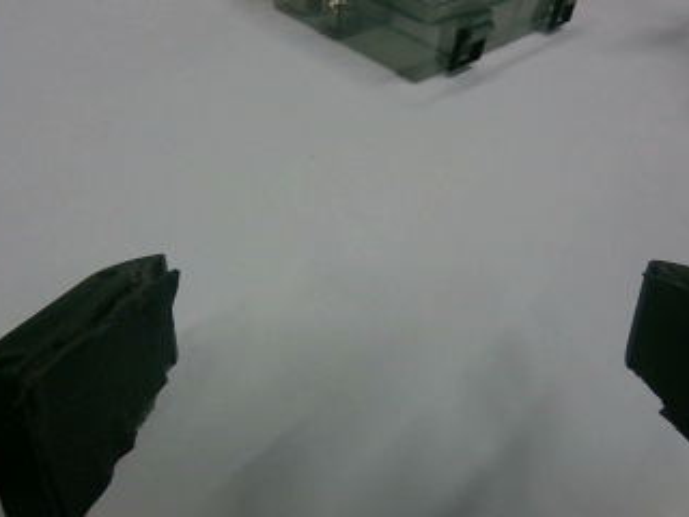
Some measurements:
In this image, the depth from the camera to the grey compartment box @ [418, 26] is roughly 238 mm.
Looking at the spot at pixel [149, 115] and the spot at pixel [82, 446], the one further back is the spot at pixel [149, 115].
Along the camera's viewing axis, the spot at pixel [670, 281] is 77 mm out.
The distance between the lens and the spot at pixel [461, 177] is 205 mm.
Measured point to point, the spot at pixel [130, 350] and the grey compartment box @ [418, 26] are 223 mm apart.
